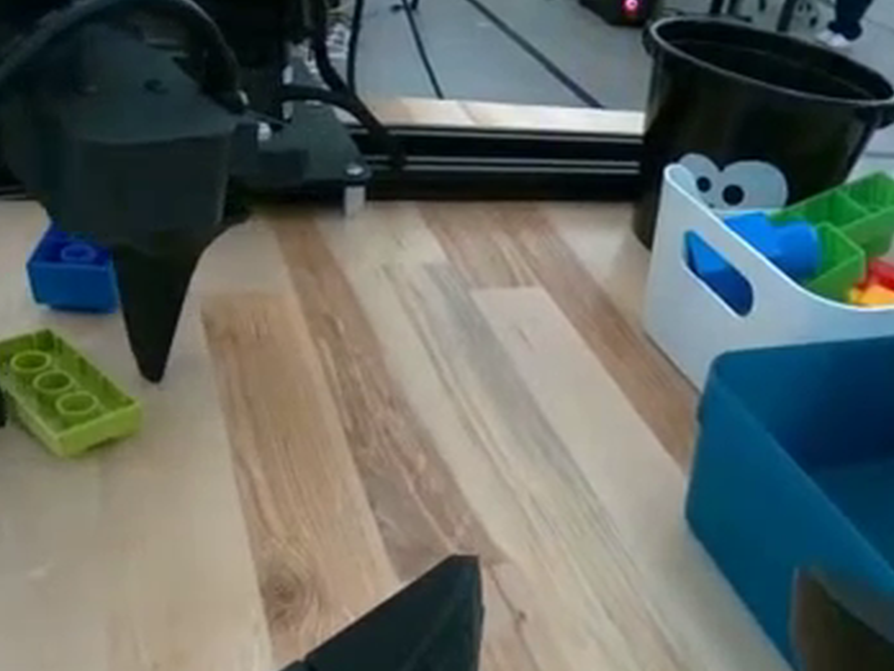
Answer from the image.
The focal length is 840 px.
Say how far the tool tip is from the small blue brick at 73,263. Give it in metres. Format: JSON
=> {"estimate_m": 0.34}
